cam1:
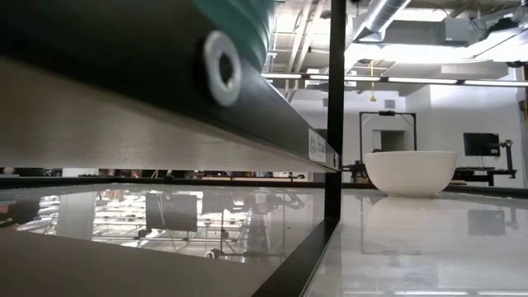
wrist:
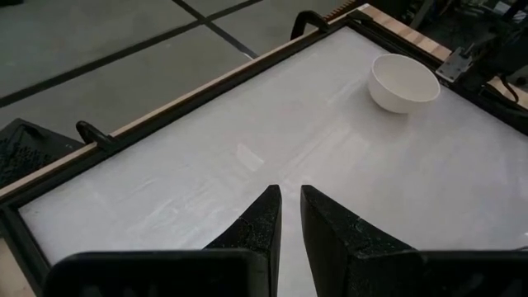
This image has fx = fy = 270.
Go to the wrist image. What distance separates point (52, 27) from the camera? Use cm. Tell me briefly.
It's roughly 193.1 centimetres from the lens.
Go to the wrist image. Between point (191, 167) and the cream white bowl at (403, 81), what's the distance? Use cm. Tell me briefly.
About 53.3 centimetres.
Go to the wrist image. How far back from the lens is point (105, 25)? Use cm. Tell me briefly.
I'd say 206.5 centimetres.
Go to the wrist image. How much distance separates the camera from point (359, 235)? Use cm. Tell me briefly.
Looks like 6.6 centimetres.
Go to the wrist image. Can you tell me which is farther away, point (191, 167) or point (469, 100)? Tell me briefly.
point (469, 100)
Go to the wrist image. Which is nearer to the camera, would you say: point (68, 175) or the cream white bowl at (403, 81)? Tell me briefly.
Pretty sure it's point (68, 175).
